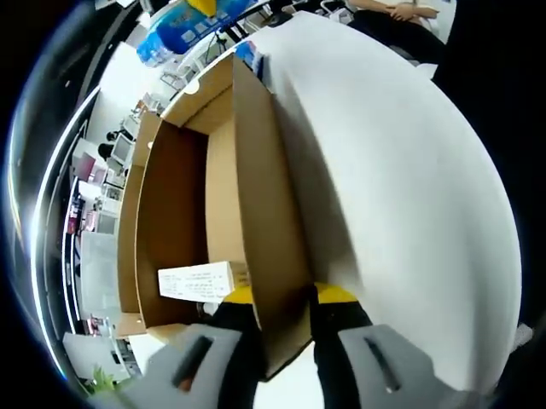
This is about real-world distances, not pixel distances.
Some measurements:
From the spot at pixel column 377, row 129, how far is the spot at pixel column 382, row 87? Roughly is fine. Use a full sentence.
The direct distance between the spot at pixel column 377, row 129 and the spot at pixel column 382, row 87 works out to 0.07 m.
From the spot at pixel column 159, row 134, how far is the spot at pixel column 290, row 185? Roughly is fine. Use a full sentence.
The direct distance between the spot at pixel column 159, row 134 and the spot at pixel column 290, row 185 works out to 0.21 m.
From the spot at pixel column 399, row 186, how far is the spot at pixel column 172, row 196? Roughly is fine. Use a full sentence.
The direct distance between the spot at pixel column 399, row 186 and the spot at pixel column 172, row 196 works out to 0.25 m.
Quick one: depth of the spot at pixel column 156, row 300? Roughly is fine. Use a full sentence.
From the viewpoint of this photo, the spot at pixel column 156, row 300 is 0.13 m away.
